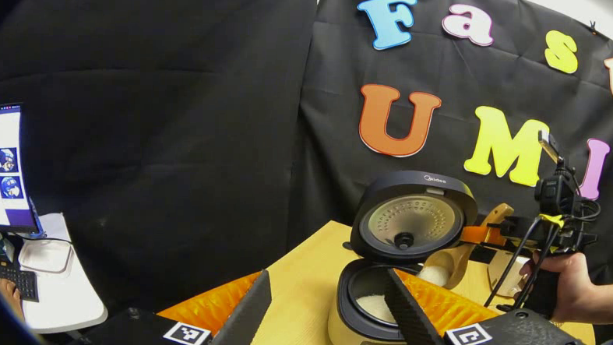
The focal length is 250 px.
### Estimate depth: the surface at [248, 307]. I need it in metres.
About 0.11 m.

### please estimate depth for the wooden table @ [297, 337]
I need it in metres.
About 0.38 m.

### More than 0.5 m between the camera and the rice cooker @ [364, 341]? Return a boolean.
False

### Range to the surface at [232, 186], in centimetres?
About 88 cm.

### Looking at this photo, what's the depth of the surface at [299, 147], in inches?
About 42 in.

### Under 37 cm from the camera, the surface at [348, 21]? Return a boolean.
False

